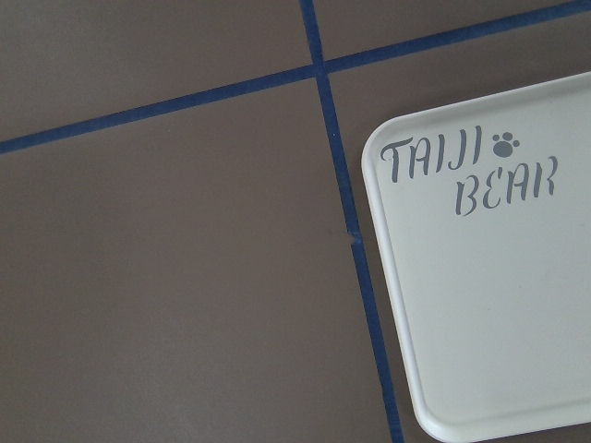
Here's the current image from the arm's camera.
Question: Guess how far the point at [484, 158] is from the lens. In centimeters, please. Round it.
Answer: Approx. 33 centimeters

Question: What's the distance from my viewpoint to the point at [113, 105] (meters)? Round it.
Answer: Approx. 0.35 meters

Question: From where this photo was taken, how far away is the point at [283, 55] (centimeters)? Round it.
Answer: Approx. 34 centimeters

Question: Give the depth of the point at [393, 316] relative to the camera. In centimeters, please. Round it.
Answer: Approx. 35 centimeters

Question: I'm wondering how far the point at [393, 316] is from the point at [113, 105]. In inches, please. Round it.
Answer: Approx. 11 inches

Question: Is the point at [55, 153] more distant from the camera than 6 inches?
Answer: Yes

